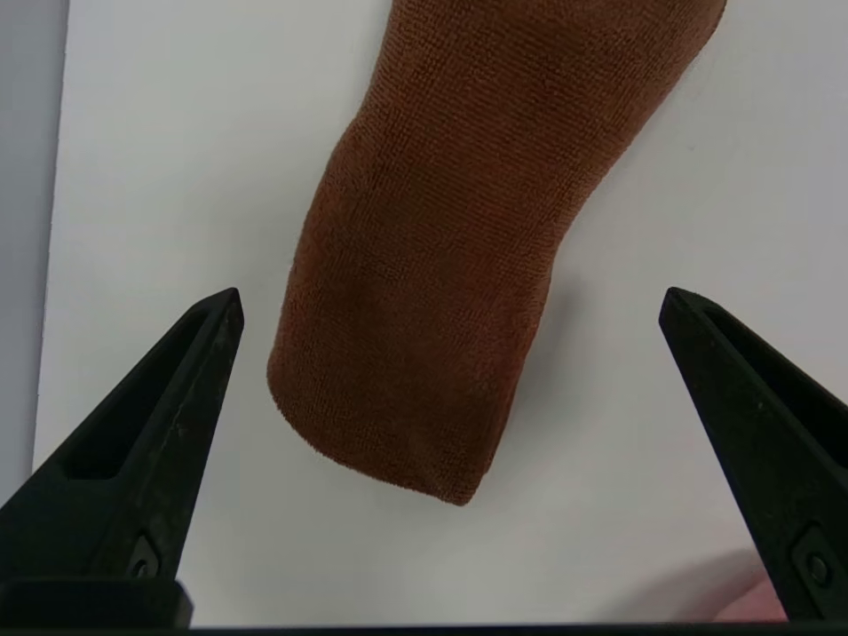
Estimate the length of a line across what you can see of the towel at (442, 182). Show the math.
Actual span ≈ 6.0 cm
Endpoints: (344, 132), (560, 244)
Apparent span = sqrt((560 - 344)^2 + (244 - 132)^2) = 243 px
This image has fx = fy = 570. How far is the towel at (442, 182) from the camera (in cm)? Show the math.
Distance from the camera = focal length * actual span / apparent span = 570 * 6.0 / 243 = 14.1 cm
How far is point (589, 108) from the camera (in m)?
0.120
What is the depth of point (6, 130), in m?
0.213
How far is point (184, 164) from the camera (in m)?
0.223
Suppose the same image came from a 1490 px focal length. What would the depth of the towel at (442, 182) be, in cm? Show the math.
Distance from the camera = focal length * actual span / apparent span = 1490 * 6.0 / 243 = 36.8 cm
